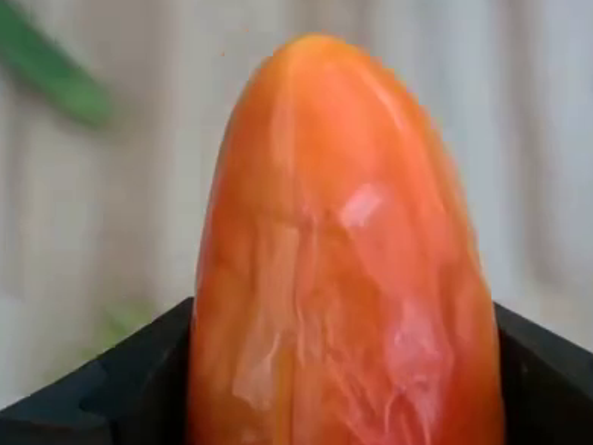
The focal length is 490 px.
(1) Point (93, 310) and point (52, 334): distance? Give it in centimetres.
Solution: 2.9 cm
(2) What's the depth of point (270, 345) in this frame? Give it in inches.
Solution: 2.8 in
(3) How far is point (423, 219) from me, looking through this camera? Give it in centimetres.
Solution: 8.3 cm
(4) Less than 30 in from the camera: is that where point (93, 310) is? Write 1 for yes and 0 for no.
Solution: 1
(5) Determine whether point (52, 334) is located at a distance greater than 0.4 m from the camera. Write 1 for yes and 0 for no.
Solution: 0
